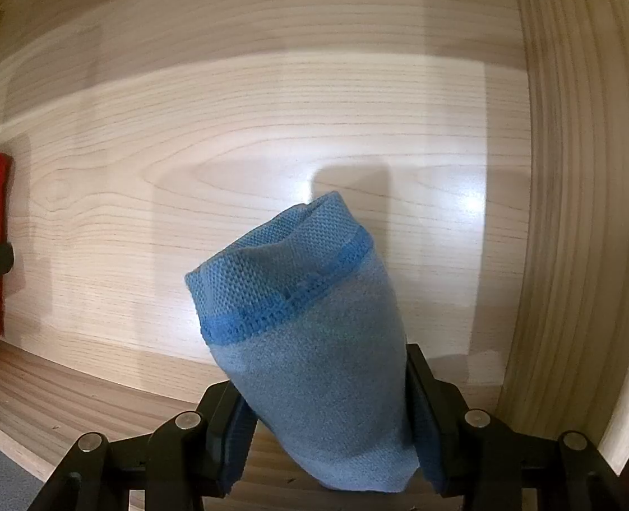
| the spot at pixel 146,106 camera range | 141 millimetres |
| camera-to-spot at pixel 152,80 distance | 138 millimetres |
| farthest of the spot at pixel 522,310 and the spot at pixel 309,361 | the spot at pixel 522,310 |
| the spot at pixel 111,321 camera distance | 168 millimetres |
| the spot at pixel 209,98 depth value | 137 millimetres |
| the spot at pixel 463,134 observed depth | 128 millimetres |
